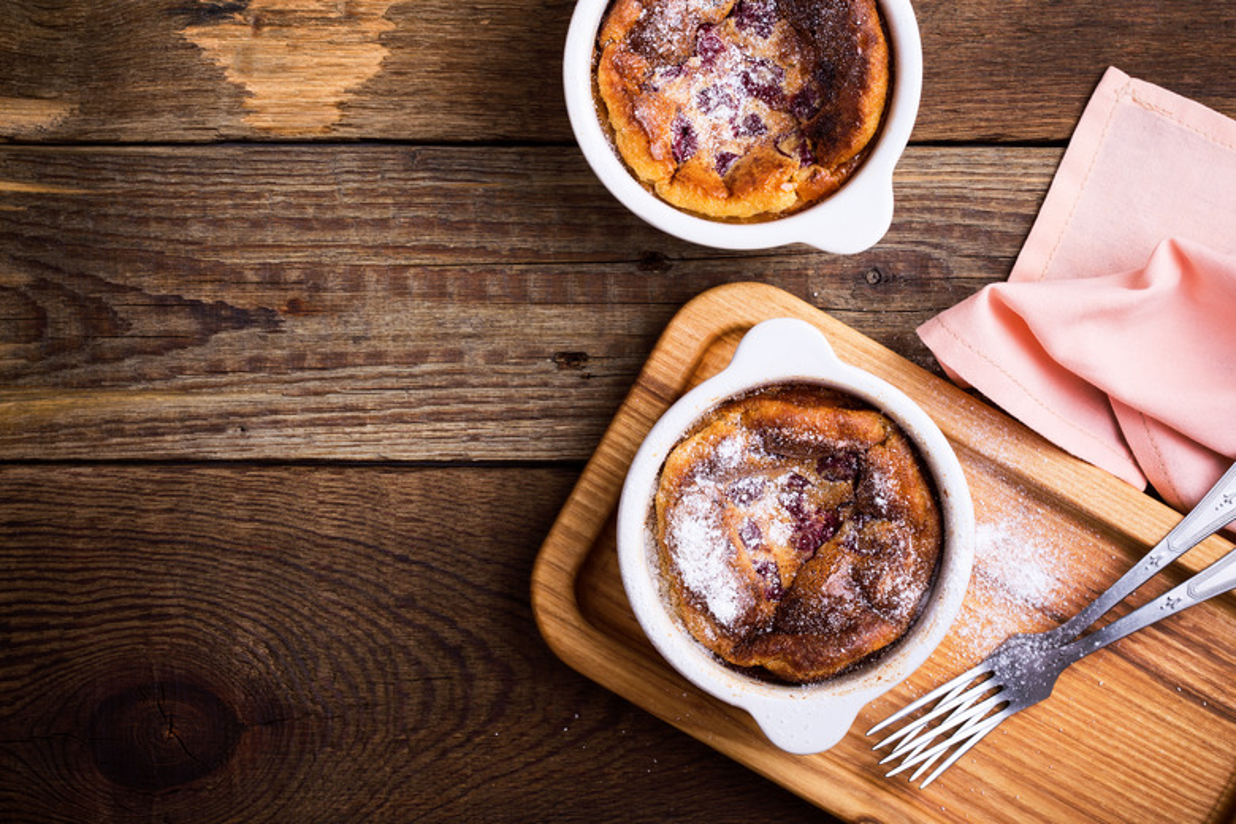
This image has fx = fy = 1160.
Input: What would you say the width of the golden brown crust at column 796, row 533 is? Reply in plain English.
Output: 0.093 m
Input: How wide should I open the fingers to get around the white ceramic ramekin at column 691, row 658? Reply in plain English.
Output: Around 0.115 m across.
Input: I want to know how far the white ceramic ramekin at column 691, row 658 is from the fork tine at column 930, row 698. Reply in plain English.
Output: ~0.093 m
